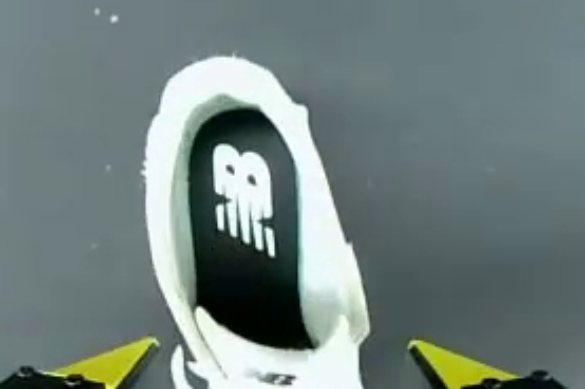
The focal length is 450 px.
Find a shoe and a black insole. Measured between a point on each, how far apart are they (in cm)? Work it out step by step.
Shoe: at (252, 254), depth ≈ 23.2 cm
Black insole: at (243, 174), depth ≈ 23.0 cm
Offset in the image plane ≈ 4.2 cm
Depth offset = 23.2 - 23.0 = 0.2 cm
Total distance = √(offset in the image plane² + depth offset²) = √(4.2² + 0.2²) = 4.2 cm
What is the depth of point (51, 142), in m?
0.265
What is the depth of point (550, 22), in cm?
30.0
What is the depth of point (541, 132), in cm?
29.7
